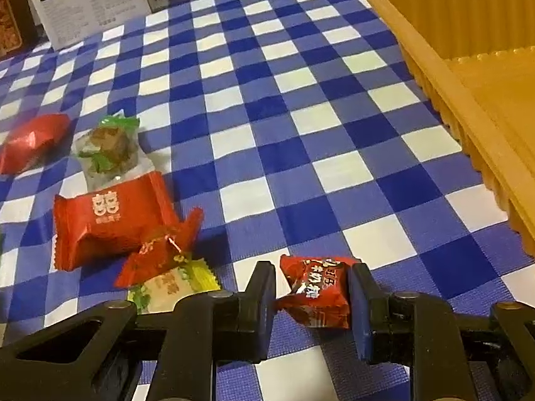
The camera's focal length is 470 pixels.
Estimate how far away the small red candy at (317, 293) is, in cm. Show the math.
Physical size: about 2.1 cm
Endpoints: (316, 327), (320, 257)
Size in pixels = sqrt((320 - 316)^2 + (327 - 257)^2) = 70 px
Distance from the camera = focal length * physical size / size in pixels = 470 * 2.1 / 70 = 14.1 cm
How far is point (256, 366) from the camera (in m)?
0.175
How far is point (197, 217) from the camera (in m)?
0.219
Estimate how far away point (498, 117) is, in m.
0.274
